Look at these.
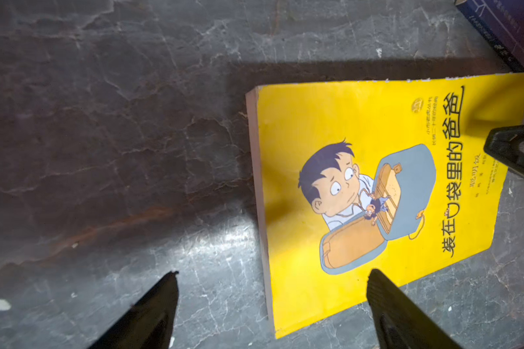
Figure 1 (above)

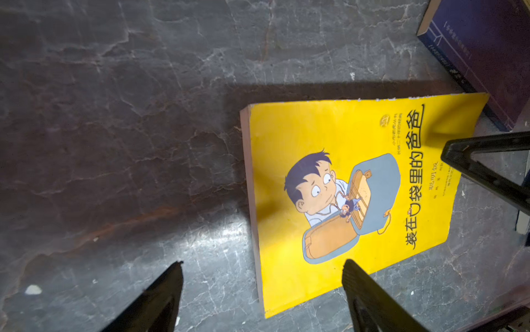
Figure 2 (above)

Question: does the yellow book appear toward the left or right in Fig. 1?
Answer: right

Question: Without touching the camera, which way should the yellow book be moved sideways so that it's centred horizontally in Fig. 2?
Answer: left

